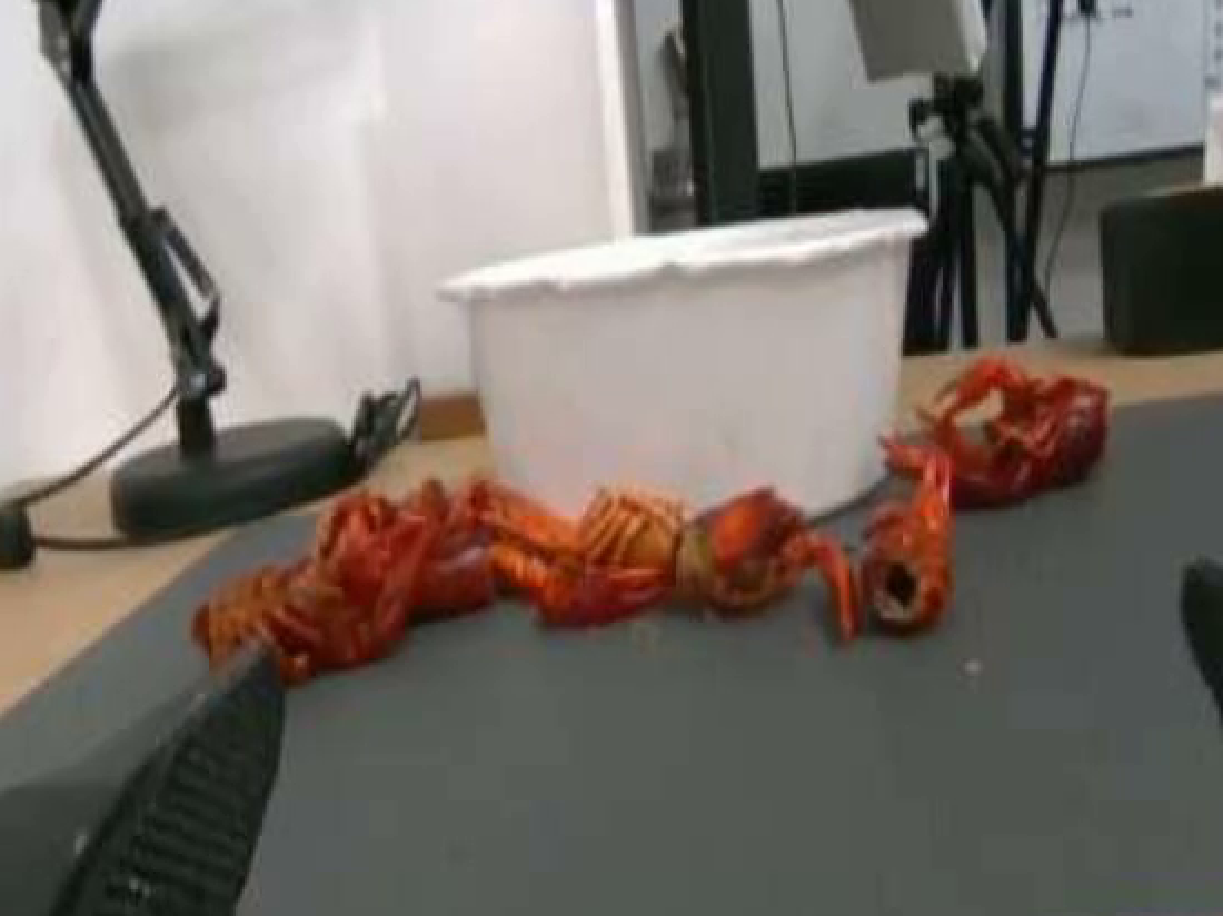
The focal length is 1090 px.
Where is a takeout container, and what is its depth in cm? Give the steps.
Pixel: (706, 363)
Opposite edges: (483, 404), (898, 355)
Apparent size = sqrt((898 - 483)^2 + (404 - 355)^2) = 418 px
Real size ≈ 17.6 cm
Depth = focal length * real size / apparent size = 1090 * 17.6 / 418 = 45.9 cm
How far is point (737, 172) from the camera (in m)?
0.920
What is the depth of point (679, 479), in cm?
43.3
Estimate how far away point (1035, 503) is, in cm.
44.4
